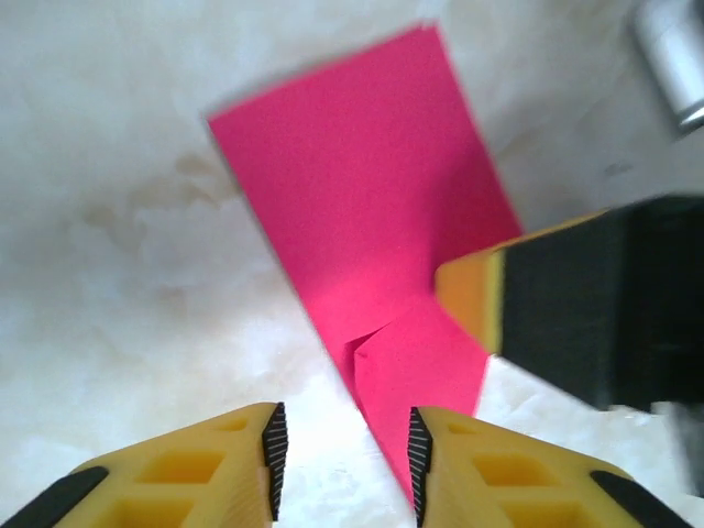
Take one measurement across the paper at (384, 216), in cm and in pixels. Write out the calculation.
Real size ≈ 9.4 cm
Opposite edges: (284, 267), (490, 164)
Apparent size = sqrt((490 - 284)^2 + (267 - 164)^2) = 230 px
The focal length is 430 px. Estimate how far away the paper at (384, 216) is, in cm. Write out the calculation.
Depth = focal length * real size / apparent size = 430 * 9.4 / 230 = 17.6 cm
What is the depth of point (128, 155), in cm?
15.0
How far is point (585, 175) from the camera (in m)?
0.187
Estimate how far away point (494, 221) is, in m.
0.180
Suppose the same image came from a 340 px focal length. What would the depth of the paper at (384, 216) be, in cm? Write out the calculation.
Depth = focal length * real size / apparent size = 340 * 9.4 / 230 = 13.9 cm
